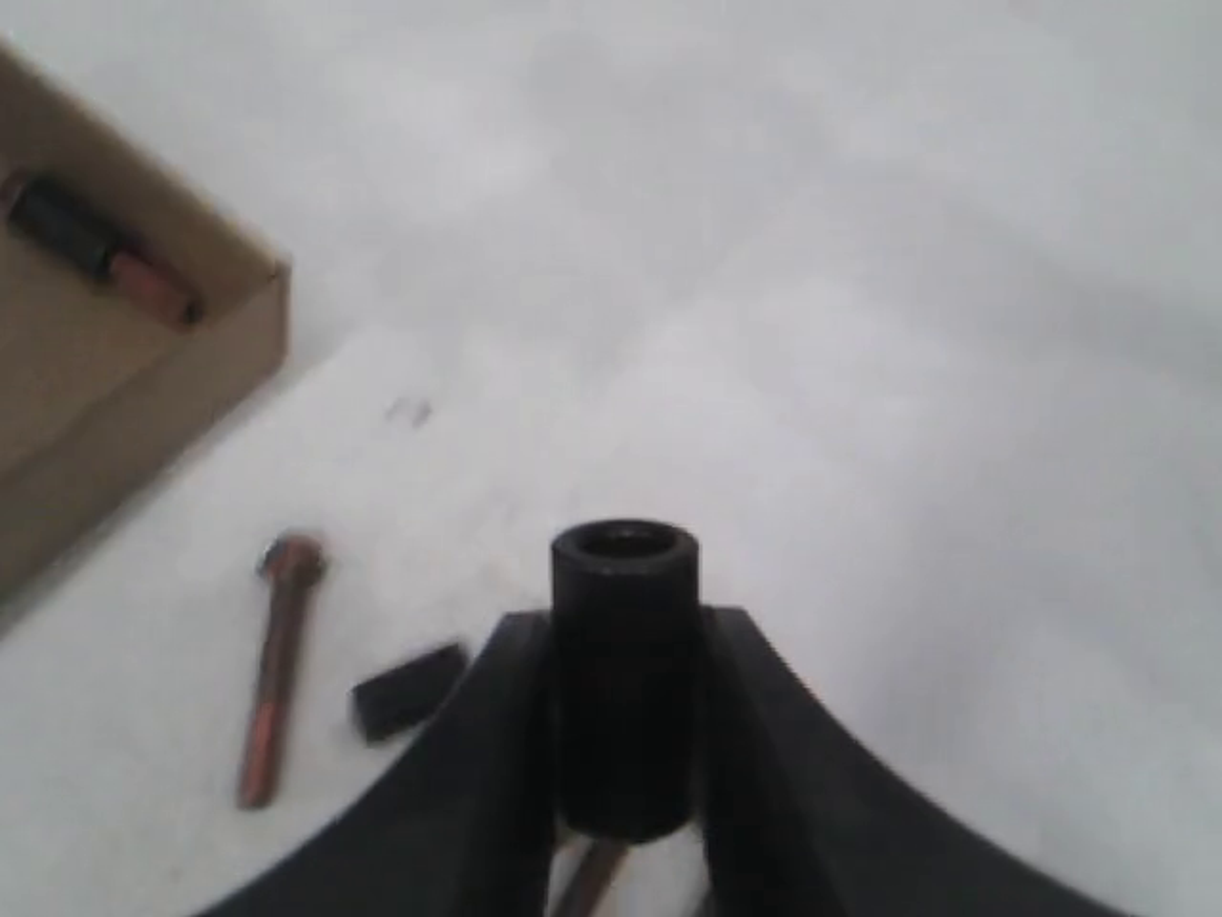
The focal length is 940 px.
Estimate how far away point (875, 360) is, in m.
0.49
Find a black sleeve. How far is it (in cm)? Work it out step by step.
Location: (625, 612)
Edges: (627, 520), (627, 843)
Size in pixels = 843 - 520 = 323 px
True size ~ 3.8 cm
Distance from the camera = focal length * true size / size in pixels = 940 * 3.8 / 323 = 11.1 cm
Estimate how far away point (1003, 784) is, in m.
0.35
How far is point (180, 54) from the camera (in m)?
0.47
